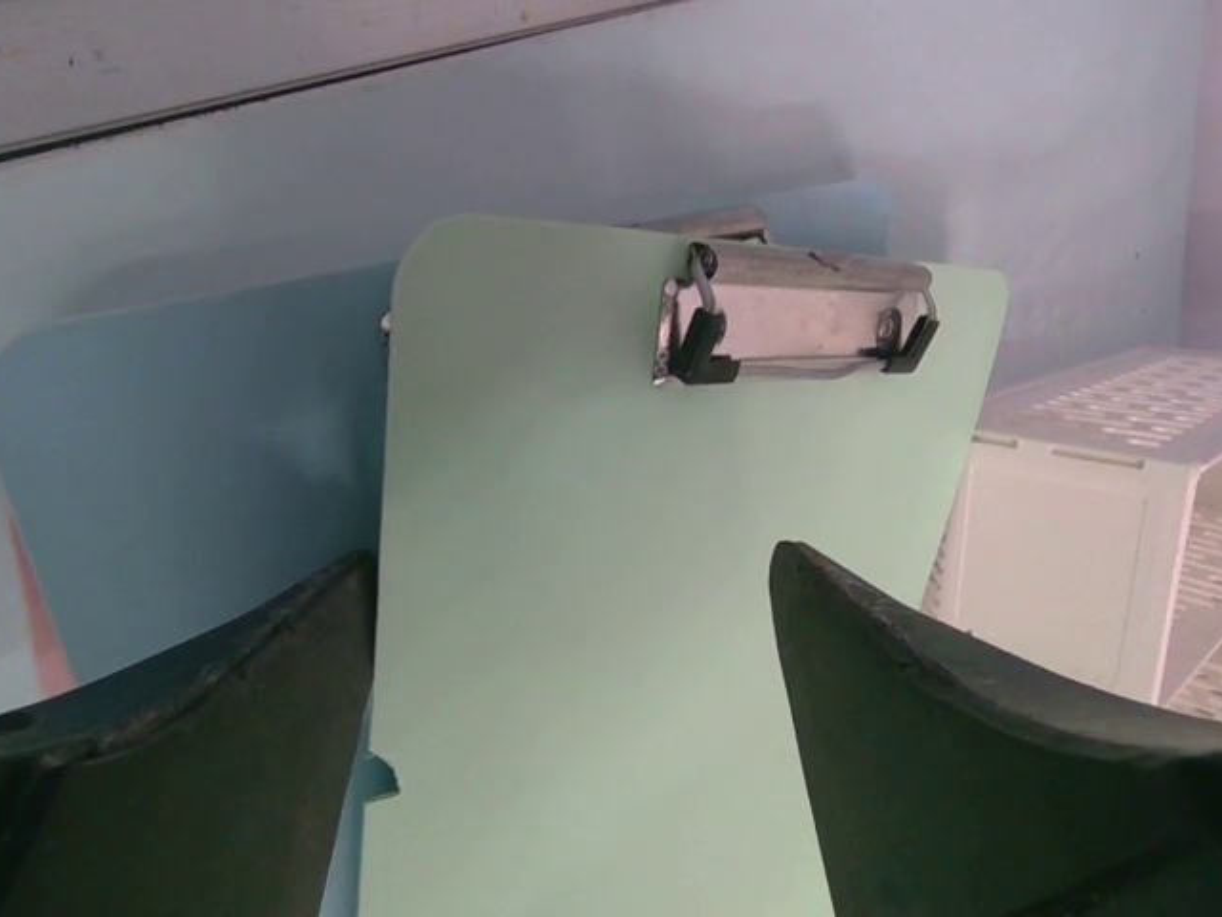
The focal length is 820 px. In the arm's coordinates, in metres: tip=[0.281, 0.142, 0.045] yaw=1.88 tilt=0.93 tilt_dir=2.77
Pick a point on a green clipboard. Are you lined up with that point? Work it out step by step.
Green clipboard: pixel (564, 402)
Going straight down, the gripper lands at: (520, 541)
Offset right in the picture ≈ 0.007 m
Offset up in the picture ≈ 0.027 m
Picture right, in the arm's axes = (cos(yaw), sin(yaw)) = (cos(1.88), sin(1.88)) = (-0.304, 0.953)
Picture up, in the arm's axes = (-sin(yaw), cos(yaw)) = (-0.953, -0.304)
Move = offset right × picture right + offset up × picture up = 0.007 × (-0.304, 0.953) + 0.027 × (-0.953, -0.304) = (-0.028, -0.002) m
Target = tip + move = (0.281, 0.142) + (-0.028, -0.002) = (0.253, 0.140) m
Distance to move = √((-0.028)² + (-0.002)²) = 0.028 m
Lined up (within 0.02 m)? 0.028 ≥ 0.02, so no
